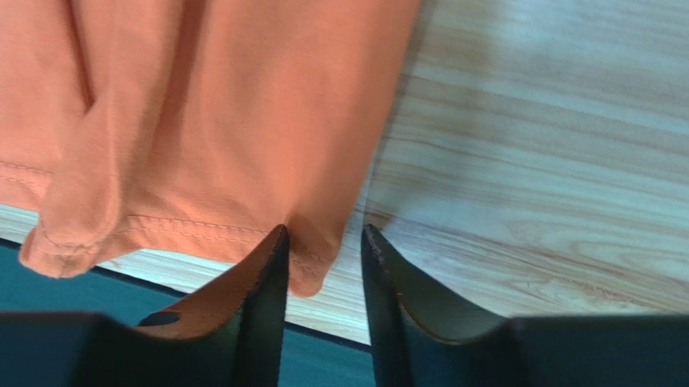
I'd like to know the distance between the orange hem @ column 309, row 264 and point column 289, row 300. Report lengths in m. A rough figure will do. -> Best guess: 0.03 m.
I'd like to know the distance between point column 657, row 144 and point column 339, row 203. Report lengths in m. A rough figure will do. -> Best guess: 0.09 m.
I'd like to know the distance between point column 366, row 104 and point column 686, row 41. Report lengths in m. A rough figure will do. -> Best guess: 0.08 m.
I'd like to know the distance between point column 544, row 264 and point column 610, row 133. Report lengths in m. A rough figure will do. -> Best guess: 0.05 m.
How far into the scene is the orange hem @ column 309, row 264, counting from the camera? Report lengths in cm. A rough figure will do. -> Around 16 cm.
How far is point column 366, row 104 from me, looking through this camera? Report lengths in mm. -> Somewhere near 122 mm.
